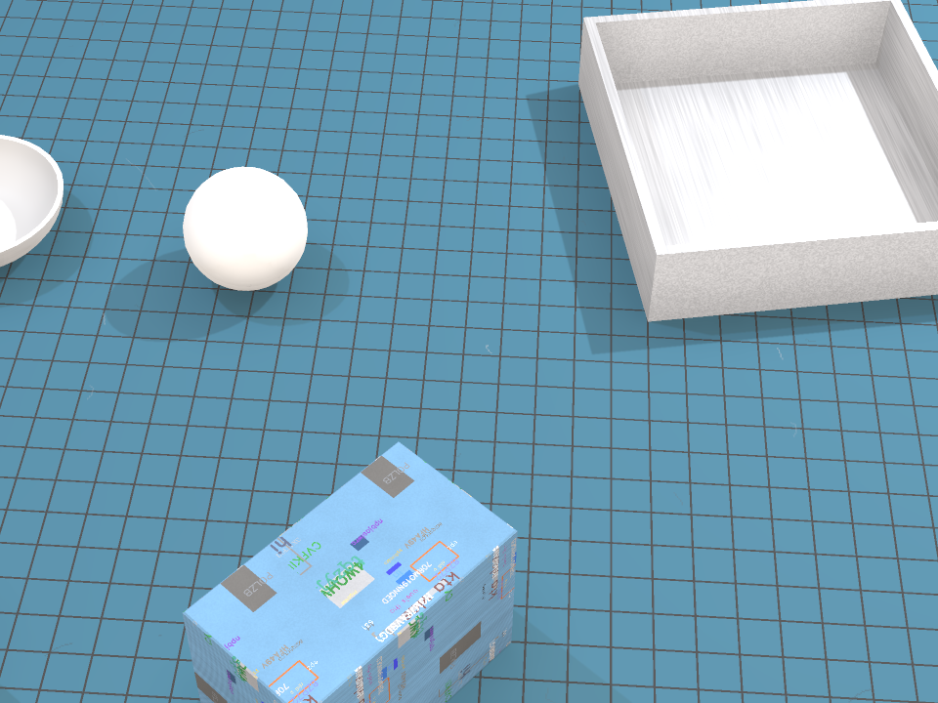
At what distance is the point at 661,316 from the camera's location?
0.900m

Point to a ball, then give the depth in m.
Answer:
[245, 228], 0.865 m

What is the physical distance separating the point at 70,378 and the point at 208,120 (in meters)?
0.216

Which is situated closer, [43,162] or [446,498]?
[446,498]

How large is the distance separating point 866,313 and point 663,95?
207 millimetres

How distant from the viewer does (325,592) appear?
677 millimetres

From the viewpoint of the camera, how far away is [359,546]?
0.692 metres

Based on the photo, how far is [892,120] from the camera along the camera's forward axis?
39.92 inches

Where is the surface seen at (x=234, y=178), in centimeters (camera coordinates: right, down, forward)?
(-12.3, -9.1, 87.7)

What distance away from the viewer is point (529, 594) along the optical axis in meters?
0.781

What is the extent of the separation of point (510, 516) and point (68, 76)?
433mm

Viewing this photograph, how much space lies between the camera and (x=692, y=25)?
3.314ft

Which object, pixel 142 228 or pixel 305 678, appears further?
pixel 142 228

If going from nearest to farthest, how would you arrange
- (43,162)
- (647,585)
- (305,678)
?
(305,678), (647,585), (43,162)

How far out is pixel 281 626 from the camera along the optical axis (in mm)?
665

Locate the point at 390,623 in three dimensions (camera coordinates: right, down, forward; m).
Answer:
(-0.032, 0.109, 0.667)

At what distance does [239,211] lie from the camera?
865mm

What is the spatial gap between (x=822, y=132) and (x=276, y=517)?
0.423m
